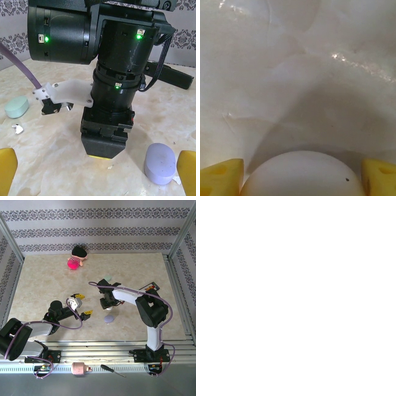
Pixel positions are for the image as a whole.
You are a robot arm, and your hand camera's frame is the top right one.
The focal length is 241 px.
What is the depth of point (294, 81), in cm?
8.8
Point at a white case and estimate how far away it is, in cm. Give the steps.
Position in the image: (303, 185)
Edges: (242, 187), (362, 187)
Size in pixels = 362 − 242 = 120 px
Physical size ≈ 4.1 cm
Depth = focal length × physical size / size in pixels = 241 × 4.1 / 120 = 8.2 cm
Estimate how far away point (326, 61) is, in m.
0.086
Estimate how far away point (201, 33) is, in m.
0.082
